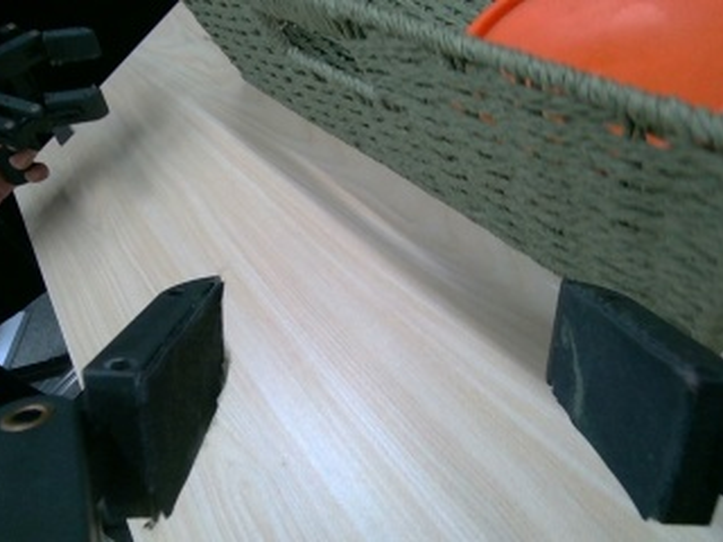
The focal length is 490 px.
Range to pixel (242,89)? Report lengths in inches. A rough figure will do.
16 inches
What distance is pixel (312,102) from the camera at? Report lengths in inches. A rough figure will do.
12 inches
In terms of distance from the camera, by what margin does pixel (466,147) exceed pixel (556,129)? Report lengths in inches. A rough figure will do.
2 inches
Give me the range from the camera to pixel (319,333). Report lengths in inches. A rough figure will do.
10 inches
At what distance from the camera does pixel (457,269) appear? Report lengths in inches. A rough figure will do.
10 inches
